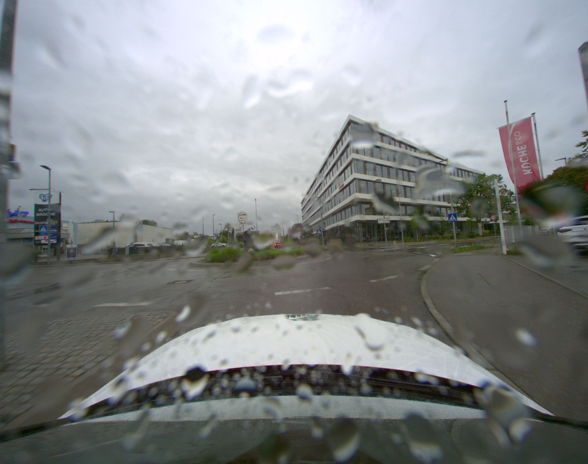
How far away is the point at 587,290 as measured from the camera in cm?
404

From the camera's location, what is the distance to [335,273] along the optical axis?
8.58 metres

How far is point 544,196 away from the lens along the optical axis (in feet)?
43.5

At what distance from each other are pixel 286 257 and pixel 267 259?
1.37 m

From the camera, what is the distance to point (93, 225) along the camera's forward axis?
44.8m

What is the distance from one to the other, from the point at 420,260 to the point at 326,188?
6084 cm

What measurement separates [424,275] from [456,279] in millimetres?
992

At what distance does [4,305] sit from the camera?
7.93 feet

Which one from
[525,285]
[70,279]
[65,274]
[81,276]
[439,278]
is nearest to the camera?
[525,285]

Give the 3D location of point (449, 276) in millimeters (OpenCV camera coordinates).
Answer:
(4454, 1351, 6497)

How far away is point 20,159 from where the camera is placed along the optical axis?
2599mm

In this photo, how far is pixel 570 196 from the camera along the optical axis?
14.6 m

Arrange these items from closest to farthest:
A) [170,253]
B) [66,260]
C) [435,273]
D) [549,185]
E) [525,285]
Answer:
[525,285], [435,273], [549,185], [66,260], [170,253]

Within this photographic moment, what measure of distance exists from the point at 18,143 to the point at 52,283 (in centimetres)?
1131

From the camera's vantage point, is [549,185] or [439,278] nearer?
[439,278]

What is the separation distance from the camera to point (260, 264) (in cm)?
1348

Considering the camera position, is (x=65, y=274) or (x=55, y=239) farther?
(x=55, y=239)

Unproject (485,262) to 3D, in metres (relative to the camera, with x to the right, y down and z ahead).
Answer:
(7.51, 1.25, 8.82)

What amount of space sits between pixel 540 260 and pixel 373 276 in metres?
6.28

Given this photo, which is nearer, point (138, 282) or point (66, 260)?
point (138, 282)

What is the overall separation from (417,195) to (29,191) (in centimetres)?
6521

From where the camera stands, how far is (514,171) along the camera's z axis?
460 inches

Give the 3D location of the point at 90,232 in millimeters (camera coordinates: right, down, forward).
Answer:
(-42036, 411, 44575)
